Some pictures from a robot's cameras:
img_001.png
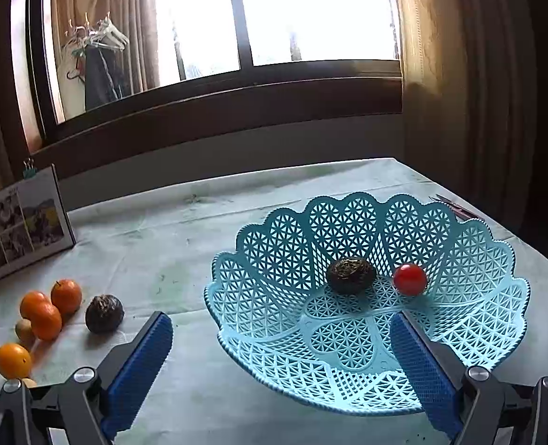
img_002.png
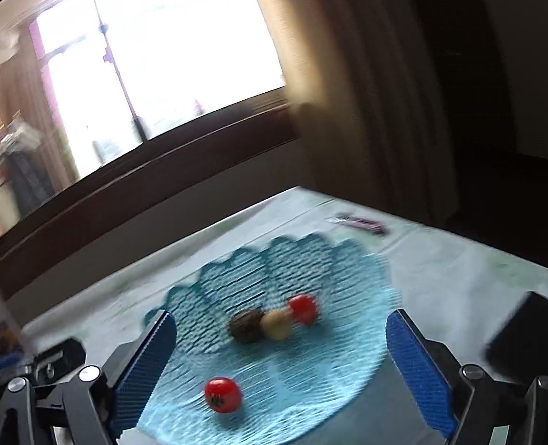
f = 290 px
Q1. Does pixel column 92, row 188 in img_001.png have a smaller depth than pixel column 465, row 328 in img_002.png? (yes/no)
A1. No.

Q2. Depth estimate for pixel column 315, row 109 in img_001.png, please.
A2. 75.7 cm.

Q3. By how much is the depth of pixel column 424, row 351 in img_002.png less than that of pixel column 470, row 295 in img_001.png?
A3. 9.7 cm.

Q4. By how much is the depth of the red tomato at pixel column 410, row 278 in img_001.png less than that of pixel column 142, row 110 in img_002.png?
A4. 58.7 cm.

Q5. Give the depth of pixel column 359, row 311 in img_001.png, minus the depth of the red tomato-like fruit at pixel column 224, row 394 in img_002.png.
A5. 3.2 cm.

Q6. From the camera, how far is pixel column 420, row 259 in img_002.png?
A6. 26.5 cm.

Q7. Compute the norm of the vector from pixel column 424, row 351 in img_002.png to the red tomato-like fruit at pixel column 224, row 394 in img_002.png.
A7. 15.1 cm.

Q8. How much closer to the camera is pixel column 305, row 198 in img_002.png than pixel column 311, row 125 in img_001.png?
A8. 24.1 cm.

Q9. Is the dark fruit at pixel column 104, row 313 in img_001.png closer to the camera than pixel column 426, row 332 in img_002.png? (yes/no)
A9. No.

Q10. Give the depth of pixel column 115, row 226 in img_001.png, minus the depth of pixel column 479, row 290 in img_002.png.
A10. 23.8 cm.

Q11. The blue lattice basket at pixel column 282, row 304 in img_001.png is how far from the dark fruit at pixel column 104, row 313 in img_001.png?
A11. 16.0 cm.

